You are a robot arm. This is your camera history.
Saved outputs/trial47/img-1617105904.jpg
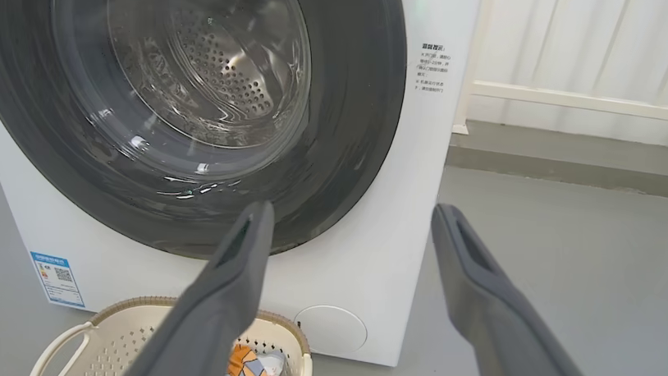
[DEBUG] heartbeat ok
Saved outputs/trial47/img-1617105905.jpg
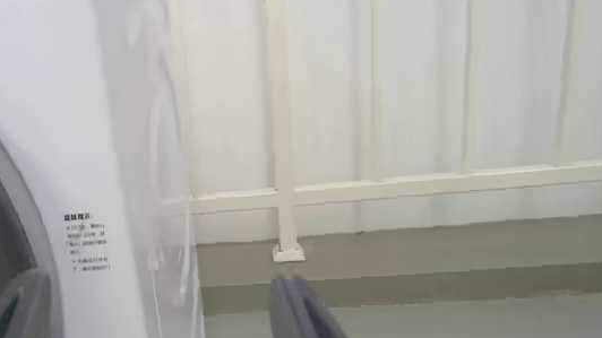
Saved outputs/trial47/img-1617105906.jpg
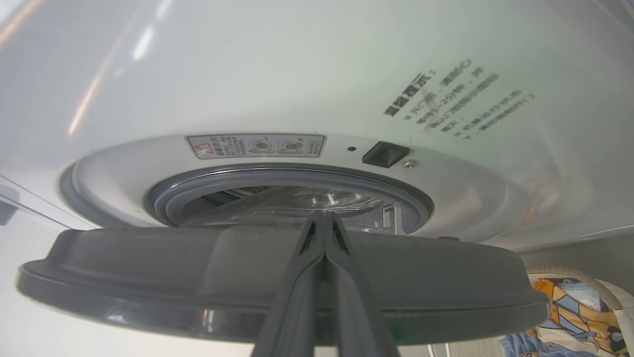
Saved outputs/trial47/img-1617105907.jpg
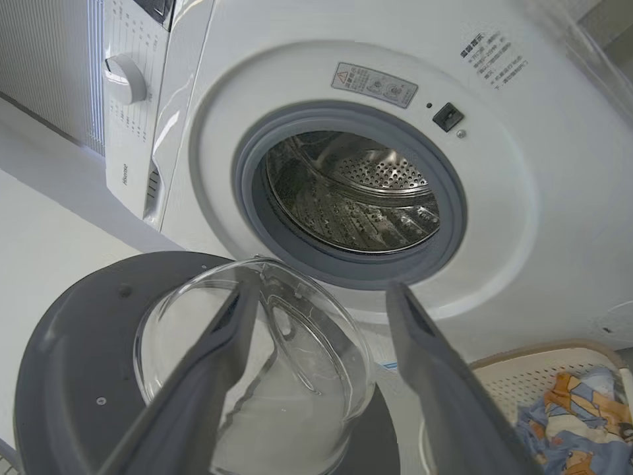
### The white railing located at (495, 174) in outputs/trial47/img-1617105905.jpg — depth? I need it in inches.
Approximately 51.6 inches

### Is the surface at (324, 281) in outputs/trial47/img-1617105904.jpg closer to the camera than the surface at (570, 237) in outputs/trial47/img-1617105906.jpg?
No

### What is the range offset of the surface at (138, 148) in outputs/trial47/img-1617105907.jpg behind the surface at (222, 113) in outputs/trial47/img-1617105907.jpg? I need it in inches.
Approximately 3.9 inches

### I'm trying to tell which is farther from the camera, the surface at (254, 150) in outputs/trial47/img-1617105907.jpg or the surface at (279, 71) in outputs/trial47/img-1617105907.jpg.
The surface at (254, 150) in outputs/trial47/img-1617105907.jpg

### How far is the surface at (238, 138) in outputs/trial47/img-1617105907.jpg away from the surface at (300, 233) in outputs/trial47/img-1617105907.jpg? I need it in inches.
Approximately 8.3 inches

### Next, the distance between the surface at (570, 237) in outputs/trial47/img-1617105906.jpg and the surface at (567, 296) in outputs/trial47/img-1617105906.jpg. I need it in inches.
Approximately 3.7 inches

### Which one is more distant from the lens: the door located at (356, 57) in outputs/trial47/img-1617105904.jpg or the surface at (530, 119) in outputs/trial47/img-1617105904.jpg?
The surface at (530, 119) in outputs/trial47/img-1617105904.jpg

